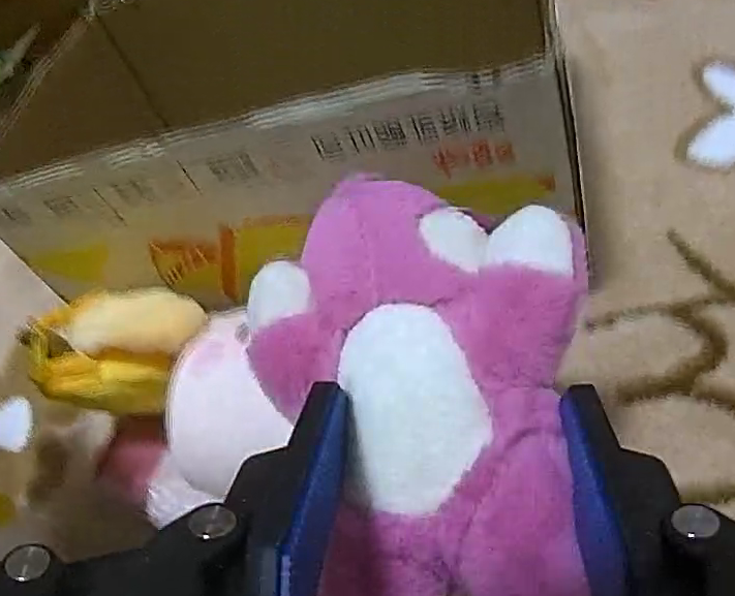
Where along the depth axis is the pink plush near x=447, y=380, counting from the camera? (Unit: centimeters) 11.7
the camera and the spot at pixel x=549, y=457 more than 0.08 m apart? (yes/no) Yes
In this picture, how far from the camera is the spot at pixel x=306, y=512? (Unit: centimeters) 8.5
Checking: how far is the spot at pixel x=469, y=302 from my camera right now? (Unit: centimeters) 12.8
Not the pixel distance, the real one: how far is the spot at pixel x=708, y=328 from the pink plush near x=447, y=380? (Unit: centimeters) 14.0
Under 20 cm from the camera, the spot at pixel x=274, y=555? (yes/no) Yes
